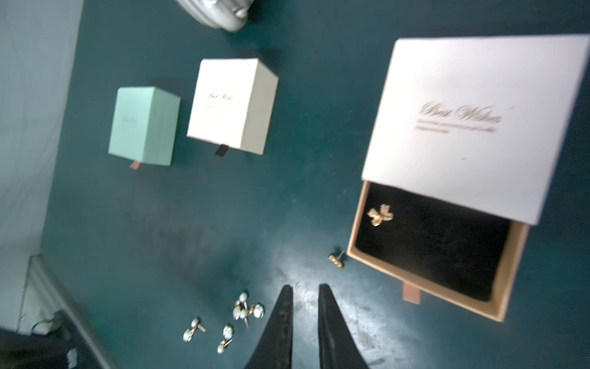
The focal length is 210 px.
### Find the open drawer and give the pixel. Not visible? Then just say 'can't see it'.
[447, 289]

